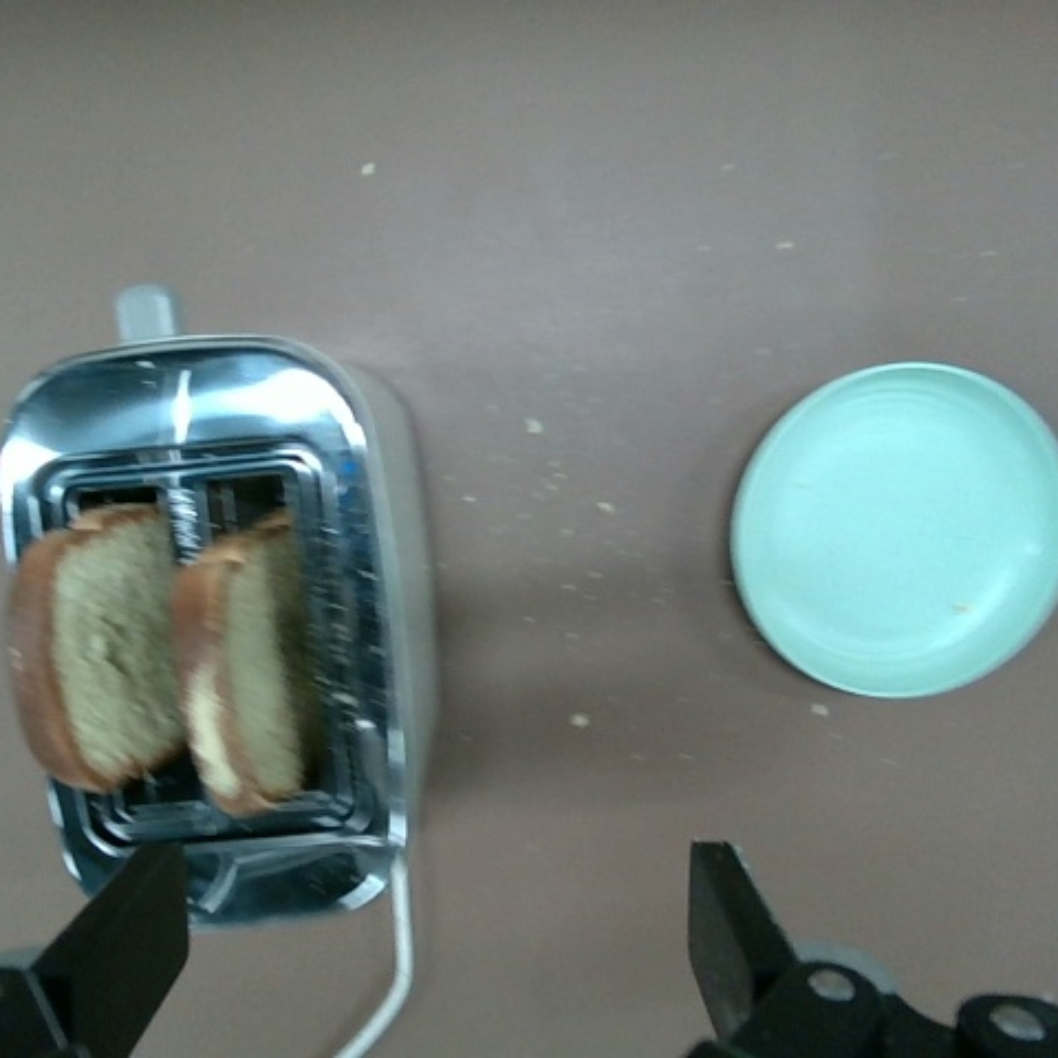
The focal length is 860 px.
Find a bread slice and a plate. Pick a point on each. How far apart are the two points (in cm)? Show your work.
Bread slice: at (87, 605), depth ≈ 31.6 cm
Plate: at (907, 516), depth ≈ 51.3 cm
Gap across the image ≈ 40.3 cm
Depth gap = 51.3 - 31.6 = 19.7 cm
Straight-line distance = √(gap across the image² + depth gap²) = √(40.3² + 19.7²) = 44.9 cm
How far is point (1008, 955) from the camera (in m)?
0.555
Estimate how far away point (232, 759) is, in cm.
30.8
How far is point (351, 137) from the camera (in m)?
0.492
